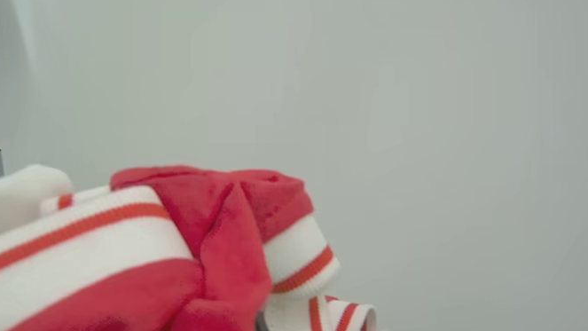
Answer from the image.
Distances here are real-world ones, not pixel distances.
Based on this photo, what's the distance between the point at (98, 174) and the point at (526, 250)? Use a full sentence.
The segment joining the point at (98, 174) and the point at (526, 250) has a length of 75.2 centimetres.

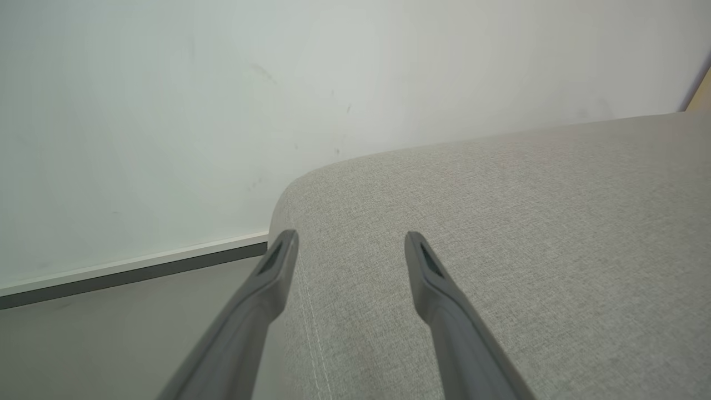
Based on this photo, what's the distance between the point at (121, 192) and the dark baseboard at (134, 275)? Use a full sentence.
The segment joining the point at (121, 192) and the dark baseboard at (134, 275) has a length of 22.8 centimetres.

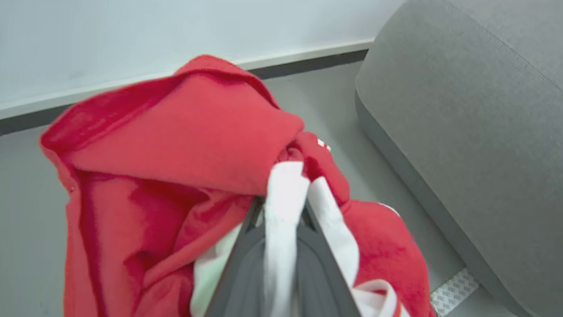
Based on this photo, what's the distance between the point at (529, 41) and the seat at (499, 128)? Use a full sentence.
The segment joining the point at (529, 41) and the seat at (499, 128) has a length of 11.7 centimetres.

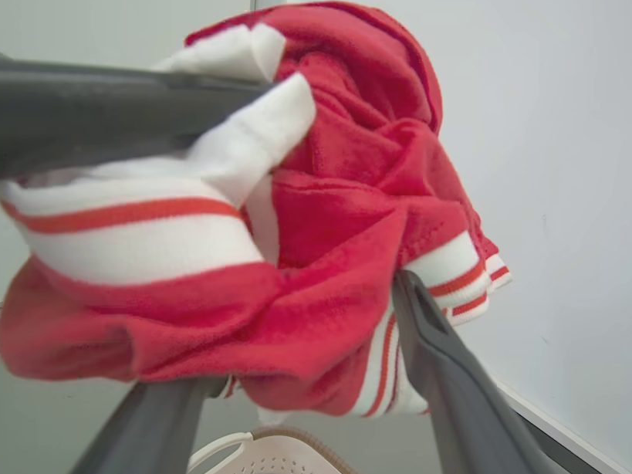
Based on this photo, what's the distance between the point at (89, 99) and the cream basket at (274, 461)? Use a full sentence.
The segment joining the point at (89, 99) and the cream basket at (274, 461) has a length of 43.6 centimetres.

